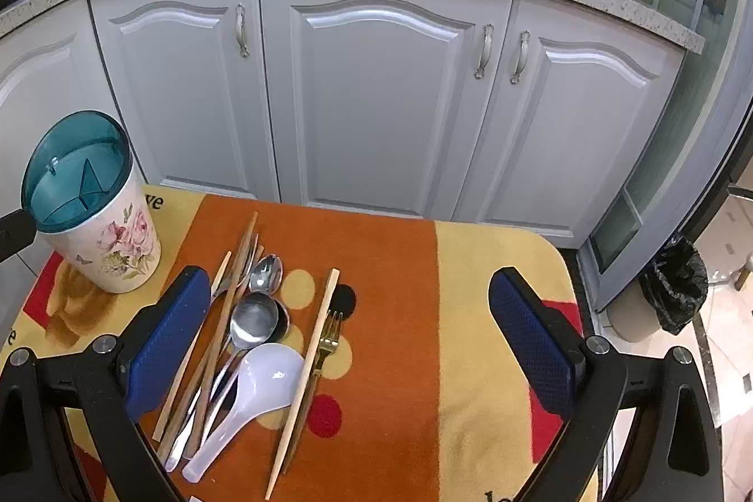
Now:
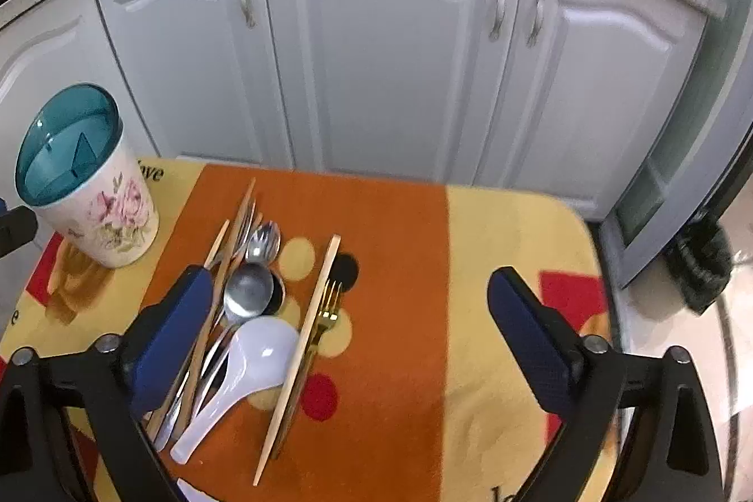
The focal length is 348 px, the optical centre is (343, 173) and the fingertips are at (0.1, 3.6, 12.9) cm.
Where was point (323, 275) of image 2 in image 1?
[324, 304]
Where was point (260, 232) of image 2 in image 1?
[263, 263]
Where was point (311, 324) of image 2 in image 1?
[314, 350]
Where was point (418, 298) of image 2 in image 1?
[411, 325]
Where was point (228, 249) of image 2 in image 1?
[232, 278]
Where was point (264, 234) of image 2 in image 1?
[267, 266]
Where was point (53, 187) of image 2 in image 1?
[61, 214]
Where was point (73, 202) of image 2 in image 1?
[84, 231]
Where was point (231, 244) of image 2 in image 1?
[235, 274]
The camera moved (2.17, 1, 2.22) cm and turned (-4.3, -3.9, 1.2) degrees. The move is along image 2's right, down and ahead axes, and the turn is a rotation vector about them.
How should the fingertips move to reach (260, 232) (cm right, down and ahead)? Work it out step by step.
Match in image 1: (263, 263)
Lens distortion: small
With the camera's turn undone = (263, 263) rotated by (4.3, 3.9, -1.2) degrees = (290, 236)
Disparity in x = 290 - 260 = 30 px
Pixels from centre = 290 - 343 = -53 px
Depth = (focal length * move right - pixels from centre * move ahead) / disparity = (348 * 2.17 - (-53) * 2.22) / 30 = (755.16 - (-117.66)) / 30 = 872.82 / 30 = 29.1 cm
Right of the camera ~ -7.1 cm
Down from the camera ~ 5.0 cm
Offset = (right, down, depth) - fingertips = (-7.1, 5.0, 29.1) - (0.1, 3.6, 12.9) = (-7.2, 1.4, 16.2) cm
Between the fingers? no
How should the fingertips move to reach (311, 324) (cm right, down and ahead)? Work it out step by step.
Match in image 1: (314, 350)
Lens distortion: noticeable, but triangulation still works here
With the camera's turn undone = (314, 350) rotated by (4.3, 3.9, -1.2) degrees = (342, 318)
Disparity in x = 342 - 311 = 31 px
Pixels from centre = 342 - 343 = -1 px
Depth = (focal length * move right - pixels from centre * move ahead) / disparity = (348 * 2.17 - (-1) * 2.22) / 31 = (755.16 - (-2.22)) / 31 = 757.38 / 31 = 24.4 cm
Right of the camera ~ -2.4 cm
Down from the camera ~ 11.4 cm
Offset = (right, down, depth) - fingertips = (-2.4, 11.4, 24.4) - (0.1, 3.6, 12.9) = (-2.5, 7.8, 11.5) cm
Between the fingers? no
